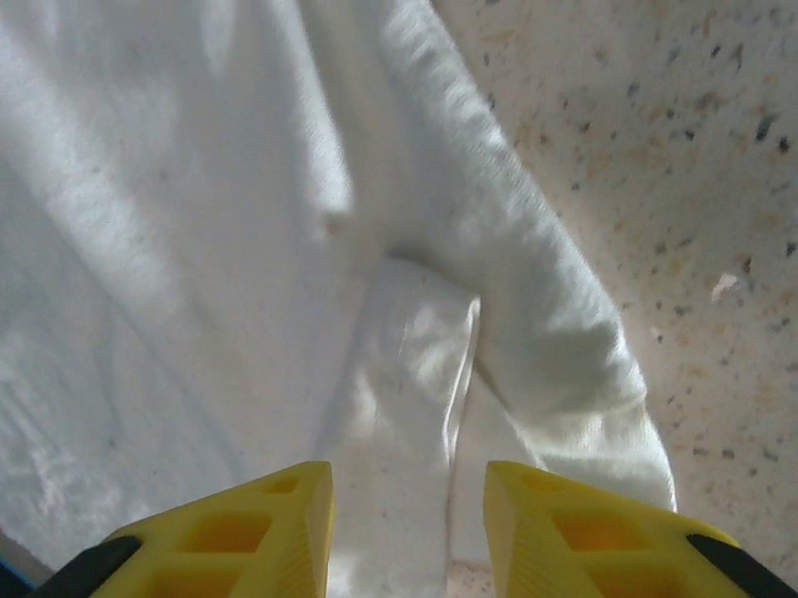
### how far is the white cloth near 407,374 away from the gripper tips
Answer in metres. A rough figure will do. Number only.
0.04

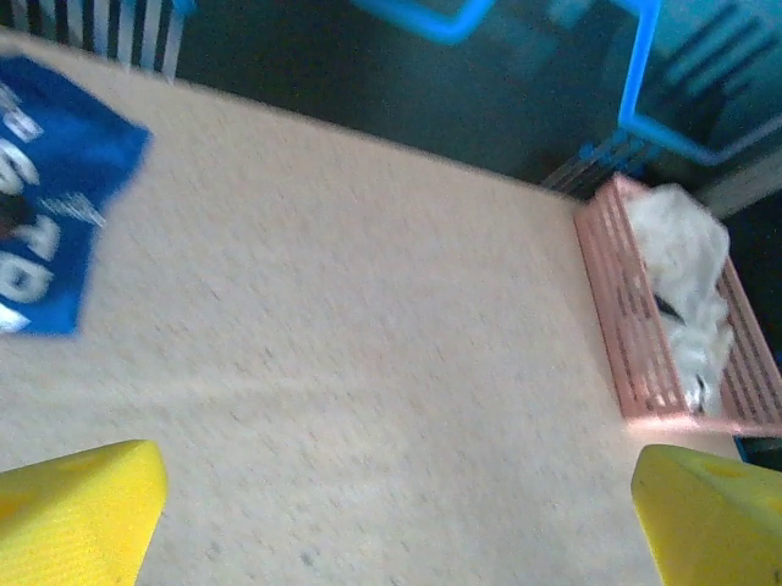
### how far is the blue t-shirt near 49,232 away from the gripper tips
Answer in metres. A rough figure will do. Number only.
0.32

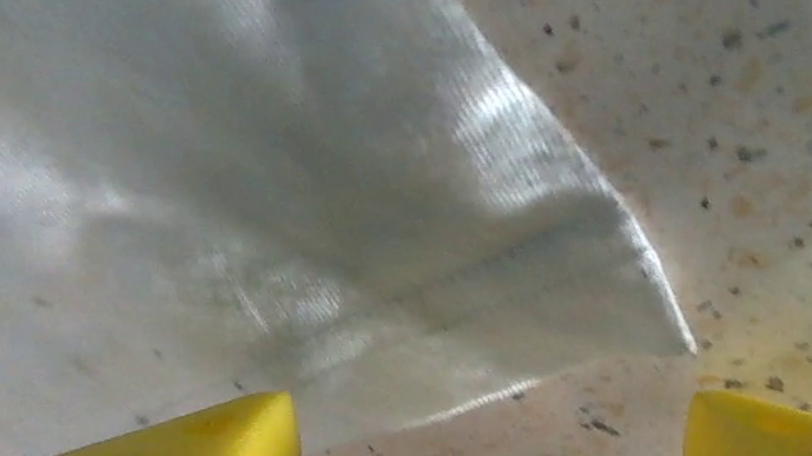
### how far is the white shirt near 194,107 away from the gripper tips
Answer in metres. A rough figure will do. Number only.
0.06

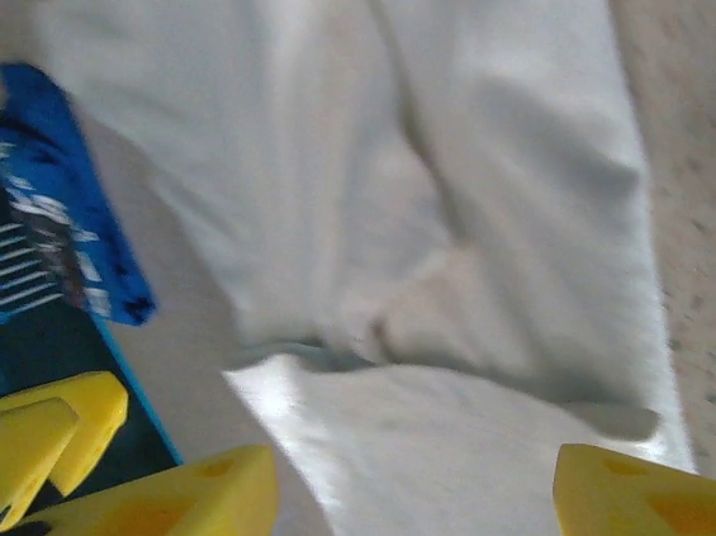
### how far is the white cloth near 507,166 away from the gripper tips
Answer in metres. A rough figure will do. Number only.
0.09

